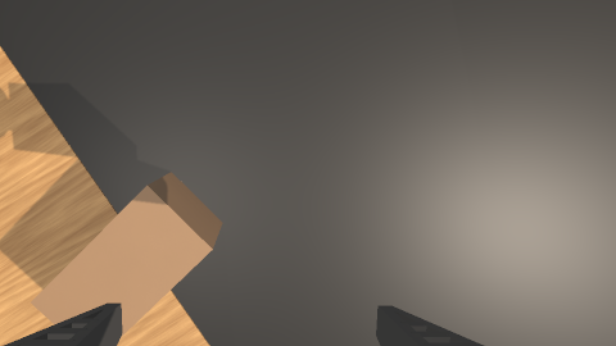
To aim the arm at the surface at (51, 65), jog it twelve centimetres left and nine centimetres up.
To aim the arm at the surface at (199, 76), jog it three centimetres left and nine centimetres up.
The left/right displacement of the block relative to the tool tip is six centimetres left.
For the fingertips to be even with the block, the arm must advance nine centimetres.
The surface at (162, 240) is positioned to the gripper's left.
